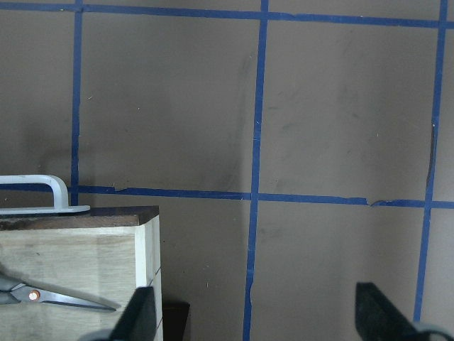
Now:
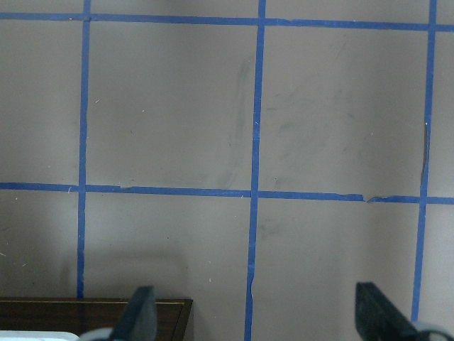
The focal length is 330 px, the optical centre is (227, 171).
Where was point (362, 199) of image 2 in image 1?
[365, 202]
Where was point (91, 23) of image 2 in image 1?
[84, 14]
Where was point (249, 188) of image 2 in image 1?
[249, 190]
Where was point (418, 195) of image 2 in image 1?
[423, 199]
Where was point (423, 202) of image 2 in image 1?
[428, 207]
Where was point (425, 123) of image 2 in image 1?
[433, 125]
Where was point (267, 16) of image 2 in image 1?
[270, 10]
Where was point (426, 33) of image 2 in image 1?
[436, 30]
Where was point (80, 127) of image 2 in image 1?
[72, 125]
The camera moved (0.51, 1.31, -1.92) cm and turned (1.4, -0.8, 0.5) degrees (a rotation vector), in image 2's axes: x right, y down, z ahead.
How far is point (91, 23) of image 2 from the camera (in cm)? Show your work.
Same point in image 1: (84, 14)
Lens distortion: small
With the camera's turn undone = (84, 14) rotated by (-1.4, 0.8, -0.5) degrees = (90, 26)
Parallax in y = 26 - 23 = 3 px, too small to triangulate
Depth by eye ~ 45.5 cm
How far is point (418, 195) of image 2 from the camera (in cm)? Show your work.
Same point in image 1: (423, 199)
Lens distortion: small
With the camera's turn undone = (423, 199) rotated by (-1.4, 0.8, -0.5) degrees = (430, 206)
Parallax in x = 430 - 418 = 12 px
Pixels from centre = 430 - 227 = 203 px
Depth = (focal length * move right - pixels from centre * move ahead) / parallax = (330 * 0.51 - 203 * (-1.92)) / 12 = (168.3 - (-389.76)) / 12 = 558.06 / 12 = 46.5 cm
